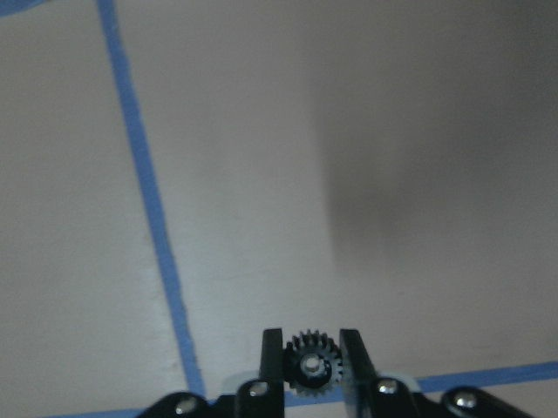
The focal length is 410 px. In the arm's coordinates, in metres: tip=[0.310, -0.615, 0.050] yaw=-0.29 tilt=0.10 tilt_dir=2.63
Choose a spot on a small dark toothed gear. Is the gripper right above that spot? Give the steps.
Small dark toothed gear: at (312, 366)
Spot straight below the gripper: (313, 307)
Offset right in the picture ≈ 0.000 m
Offset up in the picture ≈ 0.005 m (as if seen from straight overhead; perspective puts the point's pixel below the landing spot)
Picture right, in the arm's axes = (cos(yaw), sin(yaw)) = (cos(-0.29), sin(-0.29)) = (0.958, -0.286)
Picture up, in the arm's axes = (-sin(yaw), cos(yaw)) = (0.286, 0.958)
Move = offset right * picture right + offset up * picture up = 0.000 * (0.958, -0.286) + 0.005 * (0.286, 0.958) = (0.001, 0.005) m
Target = tip + move = (0.310, -0.615) + (0.001, 0.005) = (0.311, -0.610) m
Length of the move = sqrt(0.001^2 + 0.005^2) = 0.005 m
Lined up (within 0.02 m)? 0.005 < 0.02, so yes
